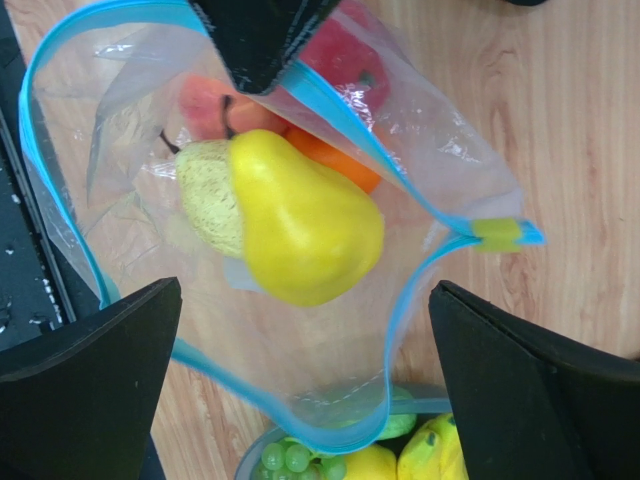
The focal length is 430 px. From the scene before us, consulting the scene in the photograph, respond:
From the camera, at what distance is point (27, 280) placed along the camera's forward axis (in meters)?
0.35

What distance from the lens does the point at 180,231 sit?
0.35m

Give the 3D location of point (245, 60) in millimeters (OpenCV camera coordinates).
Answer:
(-21, -52, 123)

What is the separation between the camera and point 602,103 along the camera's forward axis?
1.226ft

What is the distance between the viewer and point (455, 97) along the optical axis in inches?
14.01

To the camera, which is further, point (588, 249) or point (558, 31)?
point (588, 249)

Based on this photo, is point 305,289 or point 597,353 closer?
point 597,353

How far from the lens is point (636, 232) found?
0.41 m

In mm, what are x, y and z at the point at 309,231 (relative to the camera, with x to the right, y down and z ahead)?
(-4, -3, 176)

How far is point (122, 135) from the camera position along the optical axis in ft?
1.06

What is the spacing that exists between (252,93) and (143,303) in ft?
0.24

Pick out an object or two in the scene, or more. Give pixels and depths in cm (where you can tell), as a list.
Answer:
- yellow pear (309, 230): 17.6 cm
- pink-yellow peach (203, 100)

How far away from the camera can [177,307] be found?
0.15 metres

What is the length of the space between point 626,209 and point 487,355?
39.0 cm

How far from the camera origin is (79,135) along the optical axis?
1.066ft

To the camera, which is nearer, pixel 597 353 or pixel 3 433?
pixel 3 433

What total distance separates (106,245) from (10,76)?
144mm

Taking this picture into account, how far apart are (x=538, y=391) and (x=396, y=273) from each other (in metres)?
0.31
